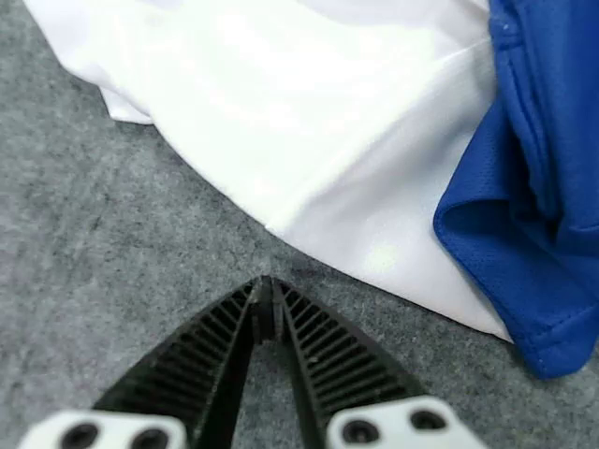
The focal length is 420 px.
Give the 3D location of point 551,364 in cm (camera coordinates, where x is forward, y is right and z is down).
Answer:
(13.4, 8.3, 4.6)

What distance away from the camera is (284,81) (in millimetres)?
143

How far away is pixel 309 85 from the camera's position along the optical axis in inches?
5.63

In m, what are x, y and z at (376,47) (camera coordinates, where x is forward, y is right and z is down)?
(0.151, 0.031, -0.060)

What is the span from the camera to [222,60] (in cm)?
14.3

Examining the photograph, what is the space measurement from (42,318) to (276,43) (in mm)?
120

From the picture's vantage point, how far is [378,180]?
0.14 m

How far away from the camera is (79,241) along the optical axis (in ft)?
0.47

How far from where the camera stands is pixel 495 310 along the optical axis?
0.14 m

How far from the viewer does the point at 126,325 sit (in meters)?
0.14

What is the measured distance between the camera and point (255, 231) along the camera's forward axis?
14.5 centimetres

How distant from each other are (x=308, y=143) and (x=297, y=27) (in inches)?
1.77

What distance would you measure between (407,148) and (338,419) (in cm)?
9.2

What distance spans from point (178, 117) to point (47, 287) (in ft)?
0.23

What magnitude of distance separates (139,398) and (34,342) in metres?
0.08

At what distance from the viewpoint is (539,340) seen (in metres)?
0.13

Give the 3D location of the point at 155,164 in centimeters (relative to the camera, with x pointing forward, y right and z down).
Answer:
(14.6, -4.5, -1.9)

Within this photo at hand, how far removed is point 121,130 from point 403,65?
0.10 metres
